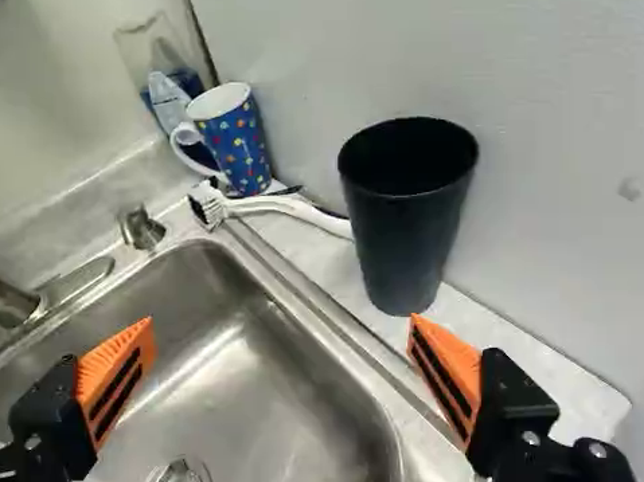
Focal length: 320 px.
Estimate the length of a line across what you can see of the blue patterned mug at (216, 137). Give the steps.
True span ≈ 12.8 cm
Endpoints: (206, 92), (228, 183)
Apparent span = √((228 − 206)² + (183 − 92)²) = 94 px
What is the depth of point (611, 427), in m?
0.225
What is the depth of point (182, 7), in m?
0.462
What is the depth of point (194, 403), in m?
0.524
